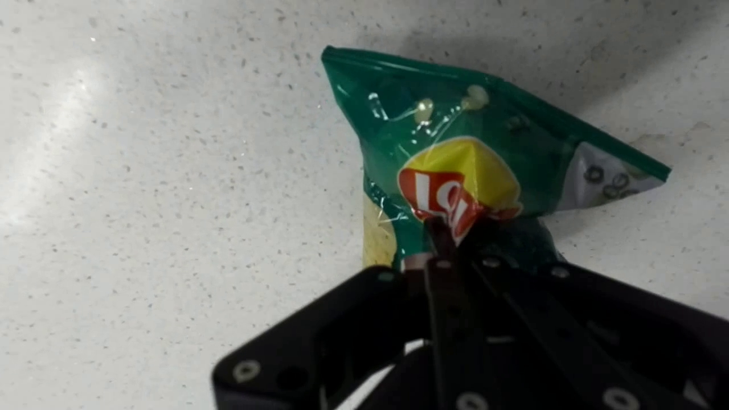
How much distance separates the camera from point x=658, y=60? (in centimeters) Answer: Somewhere near 20 centimeters.
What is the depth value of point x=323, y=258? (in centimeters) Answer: The camera is 25 centimeters from point x=323, y=258.
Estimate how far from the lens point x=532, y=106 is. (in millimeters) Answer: 132 millimeters from the camera.
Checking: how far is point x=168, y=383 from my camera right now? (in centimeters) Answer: Approximately 30 centimeters.
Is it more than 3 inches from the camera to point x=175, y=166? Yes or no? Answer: yes
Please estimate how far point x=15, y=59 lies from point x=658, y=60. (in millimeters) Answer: Just about 292 millimeters.
